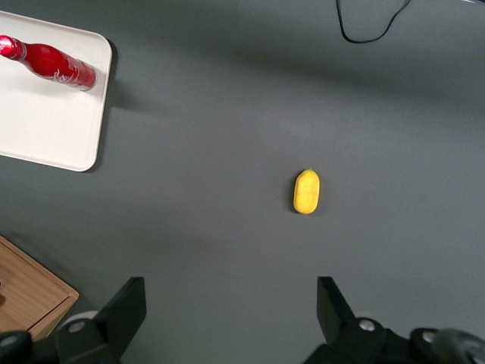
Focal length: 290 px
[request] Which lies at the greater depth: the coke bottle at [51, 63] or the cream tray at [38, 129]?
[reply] the cream tray
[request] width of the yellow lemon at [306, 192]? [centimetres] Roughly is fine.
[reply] 5 cm
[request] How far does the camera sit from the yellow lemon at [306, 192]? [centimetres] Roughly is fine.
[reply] 56 cm
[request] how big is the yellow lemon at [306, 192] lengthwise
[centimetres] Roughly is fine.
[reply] 9 cm
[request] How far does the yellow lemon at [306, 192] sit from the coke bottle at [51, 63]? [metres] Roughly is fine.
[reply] 0.48 m
